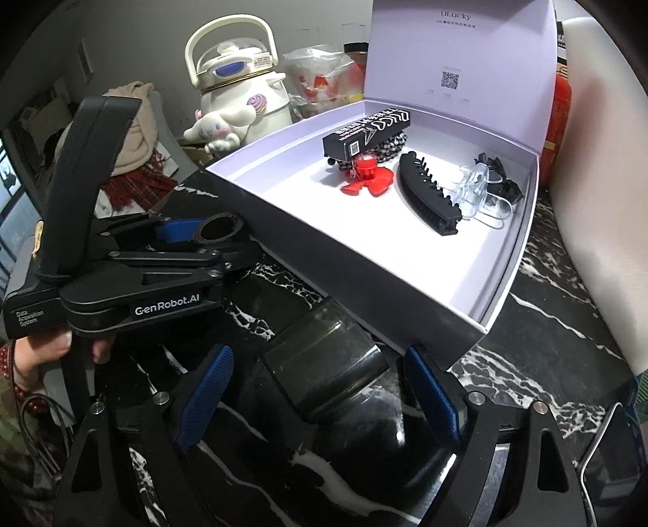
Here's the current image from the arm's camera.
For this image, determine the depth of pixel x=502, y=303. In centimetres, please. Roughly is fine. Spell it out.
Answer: Eight centimetres
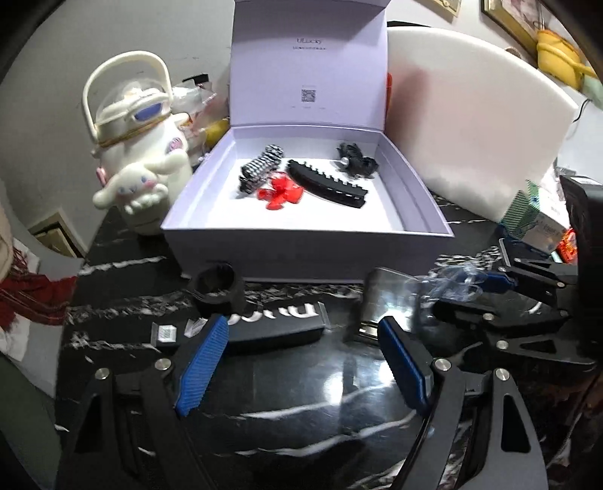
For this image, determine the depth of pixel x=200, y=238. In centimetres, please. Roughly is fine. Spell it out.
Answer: Fifteen centimetres
